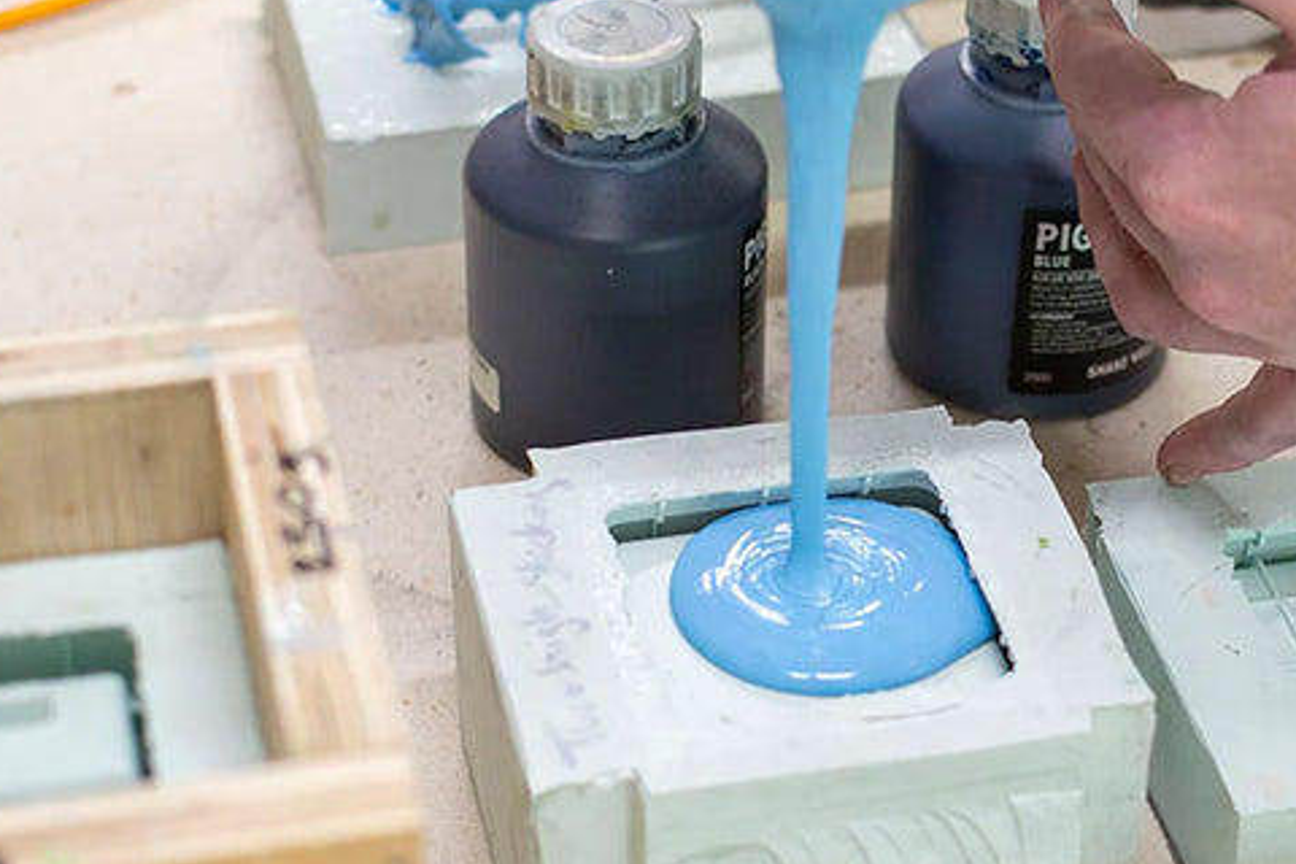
distance camera to the white plaster mold block at (789,792) (m) = 0.898
